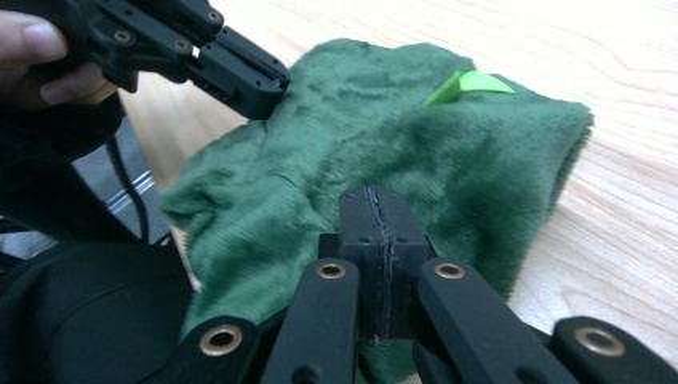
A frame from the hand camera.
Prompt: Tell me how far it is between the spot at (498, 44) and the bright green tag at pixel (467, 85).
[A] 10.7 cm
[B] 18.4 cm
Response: A

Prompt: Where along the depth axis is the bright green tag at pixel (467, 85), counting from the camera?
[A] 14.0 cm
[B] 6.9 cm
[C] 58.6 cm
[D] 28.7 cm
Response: A

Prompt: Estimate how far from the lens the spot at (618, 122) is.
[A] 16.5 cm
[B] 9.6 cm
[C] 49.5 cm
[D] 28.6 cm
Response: A

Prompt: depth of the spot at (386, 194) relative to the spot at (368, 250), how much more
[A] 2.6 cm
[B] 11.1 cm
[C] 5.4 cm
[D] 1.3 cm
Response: A

